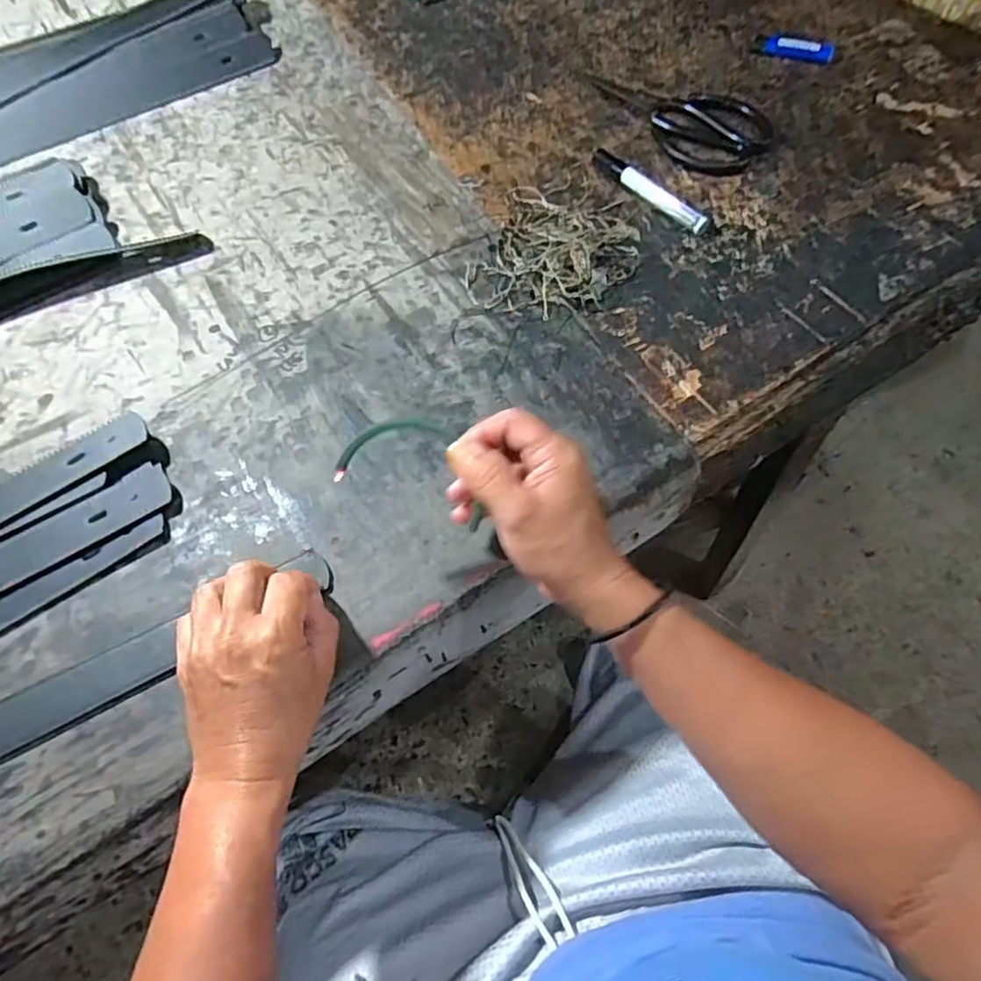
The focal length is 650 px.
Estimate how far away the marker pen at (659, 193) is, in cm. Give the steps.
Edge pixels: (594, 152), (709, 231)
Physical size across the line of sight ≈ 12.9 cm
Size in the image = √((709 - 594)² + (231 - 152)²) = 140 px
Distance from the camera = focal length × physical size / size in the image = 650 × 12.9 / 140 = 59.9 cm
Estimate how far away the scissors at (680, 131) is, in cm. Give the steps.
Edge pixels: (599, 93), (768, 119)
Physical size across the line of sight ≈ 17.1 cm
Size in the image = √((768 - 599)² + (119 - 93)²) = 171 px
Distance from the camera = focal length × physical size / size in the image = 650 × 17.1 / 171 = 65.0 cm
